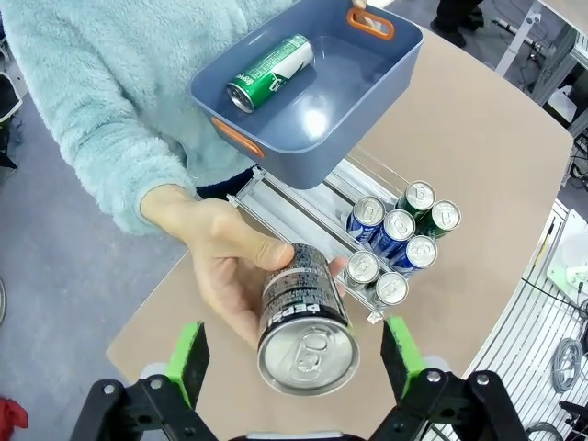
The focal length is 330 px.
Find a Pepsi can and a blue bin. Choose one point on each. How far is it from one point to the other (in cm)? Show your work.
Pepsi can: at (397, 229), depth ≈ 50.5 cm
Blue bin: at (299, 135), depth ≈ 43.6 cm
Gap in the image plane ≈ 20.2 cm
Depth gap = 50.5 - 43.6 = 6.9 cm
Straight-line distance = √(gap in the image plane² + depth gap²) = √(20.2² + 6.9²) = 21.3 cm
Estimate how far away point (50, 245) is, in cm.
163.1
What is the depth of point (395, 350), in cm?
12.3
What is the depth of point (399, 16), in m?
0.387
